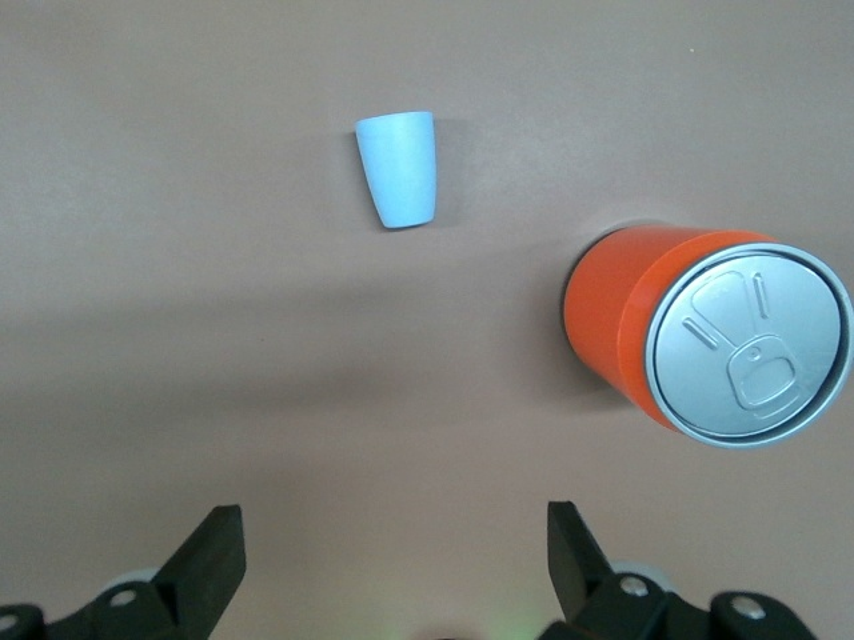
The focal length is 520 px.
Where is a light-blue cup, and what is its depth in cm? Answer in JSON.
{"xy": [395, 140], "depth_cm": 48.5}
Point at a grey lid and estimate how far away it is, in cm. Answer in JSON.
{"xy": [749, 340], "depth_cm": 39.5}
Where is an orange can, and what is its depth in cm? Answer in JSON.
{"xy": [718, 330], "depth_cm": 39.4}
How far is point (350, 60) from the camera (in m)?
0.535
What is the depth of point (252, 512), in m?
0.641
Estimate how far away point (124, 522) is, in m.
0.642
